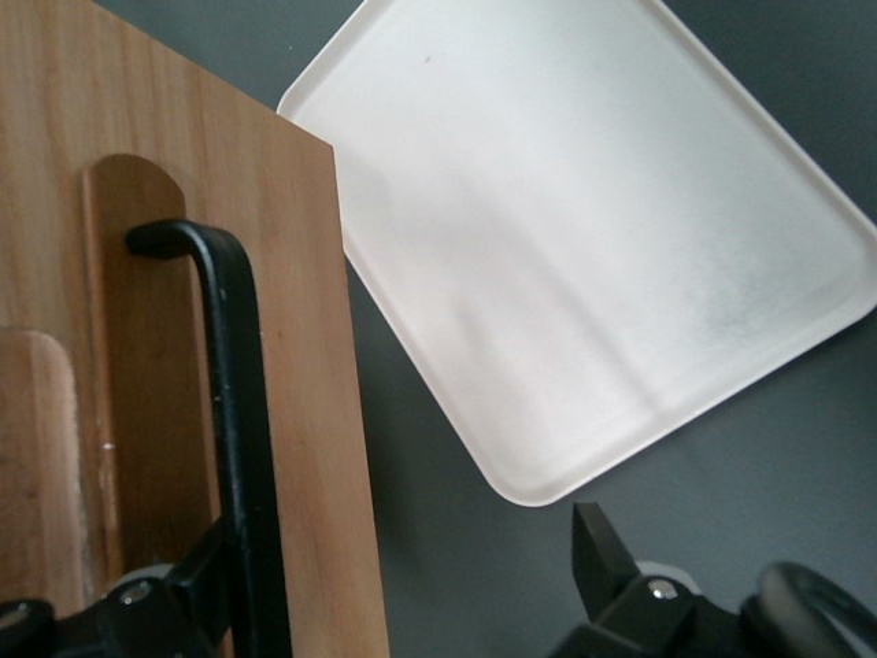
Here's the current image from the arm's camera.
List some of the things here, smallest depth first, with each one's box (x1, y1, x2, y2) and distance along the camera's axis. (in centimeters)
1. wooden box with handle: [0, 0, 388, 658]; 14.7 cm
2. white plastic tray: [278, 0, 877, 506]; 34.5 cm

